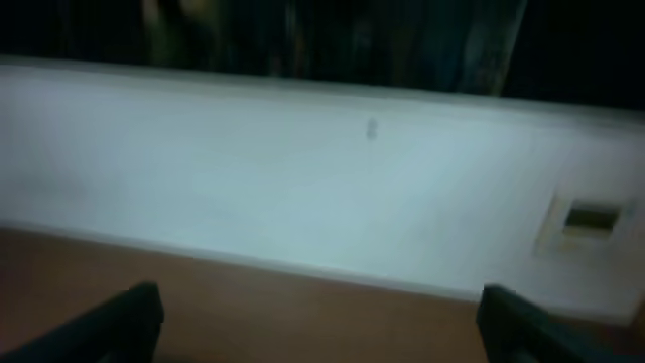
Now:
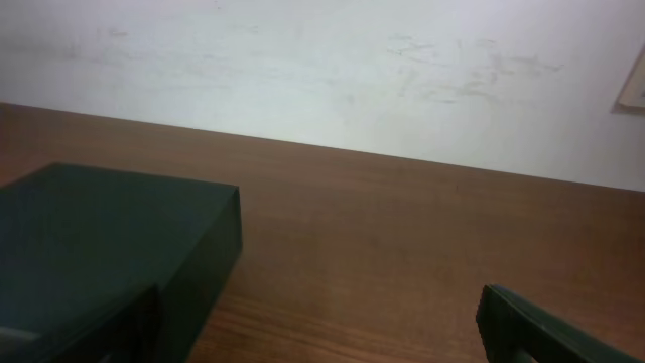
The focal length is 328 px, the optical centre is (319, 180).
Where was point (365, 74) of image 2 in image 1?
[332, 219]
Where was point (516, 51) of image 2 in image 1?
[454, 209]
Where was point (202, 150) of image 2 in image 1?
[191, 285]
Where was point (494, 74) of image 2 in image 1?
[438, 223]
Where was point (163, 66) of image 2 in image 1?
[158, 203]
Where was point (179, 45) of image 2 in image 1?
[173, 189]
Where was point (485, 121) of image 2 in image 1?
[434, 258]
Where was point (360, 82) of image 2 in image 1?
[328, 224]
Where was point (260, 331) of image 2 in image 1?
out of view
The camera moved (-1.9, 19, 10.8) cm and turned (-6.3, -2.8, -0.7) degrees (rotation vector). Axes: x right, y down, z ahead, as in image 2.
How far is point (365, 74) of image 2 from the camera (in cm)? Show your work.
Match in image 1: (332, 219)
Lens distortion: small
With the camera's turn undone = (332, 219) rotated by (6.3, 2.8, 0.7) degrees = (348, 183)
Shift in y = 183 - 74 = 109 px
Pixels from centre = 183 - 180 = 3 px
Depth = (focal length * move down - pixels from centre * move ahead) / shift = (328 * 19 - 3 * 10.8) / 109 = (6232 - 32.4) / 109 = 6199.6 / 109 = 56.9 cm
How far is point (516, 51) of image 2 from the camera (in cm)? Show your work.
Match in image 1: (454, 209)
Lens distortion: small
With the camera's turn undone = (454, 209) rotated by (6.3, 2.8, 0.7) degrees = (472, 175)
Shift in y = 175 - 51 = 124 px
Pixels from centre = 175 - 180 = -5 px
Depth = (focal length * move down - pixels from centre * move ahead) / shift = (328 * 19 - (-5) * 10.8) / 124 = (6232 - (-54)) / 124 = 6286 / 124 = 50.7 cm
